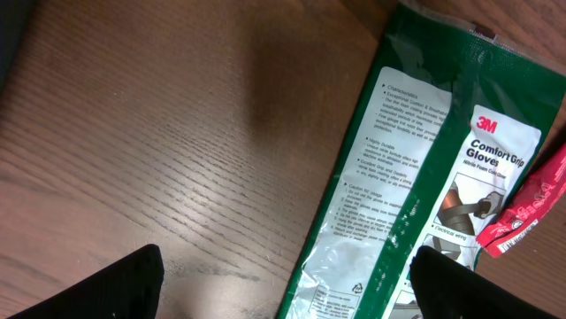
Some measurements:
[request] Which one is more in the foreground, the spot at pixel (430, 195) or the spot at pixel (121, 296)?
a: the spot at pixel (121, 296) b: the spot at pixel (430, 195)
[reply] a
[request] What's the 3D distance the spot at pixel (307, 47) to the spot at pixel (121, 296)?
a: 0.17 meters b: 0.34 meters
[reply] a
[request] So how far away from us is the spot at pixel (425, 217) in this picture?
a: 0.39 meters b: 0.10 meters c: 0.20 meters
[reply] c
